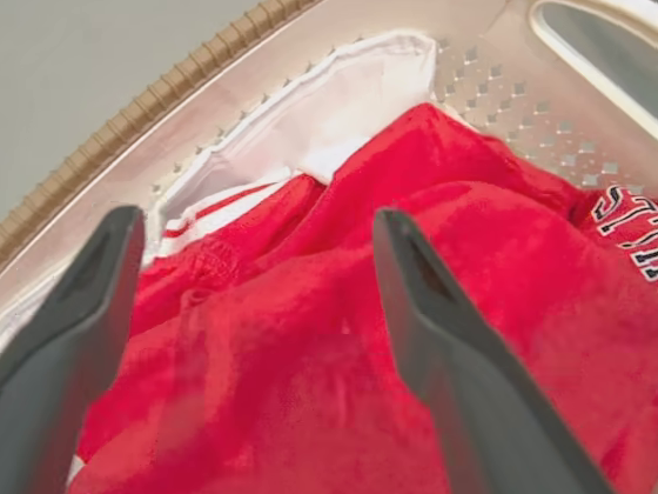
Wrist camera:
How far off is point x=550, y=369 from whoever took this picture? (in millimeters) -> About 204 mm.
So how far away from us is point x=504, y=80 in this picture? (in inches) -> Around 10.2 in.
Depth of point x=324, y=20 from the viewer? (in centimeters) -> Maybe 23.6 cm.
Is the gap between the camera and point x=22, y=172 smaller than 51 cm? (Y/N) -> Y
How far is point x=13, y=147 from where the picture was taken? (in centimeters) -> It's about 33.8 cm away.
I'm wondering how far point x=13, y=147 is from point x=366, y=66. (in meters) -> Best guess: 0.231 m.
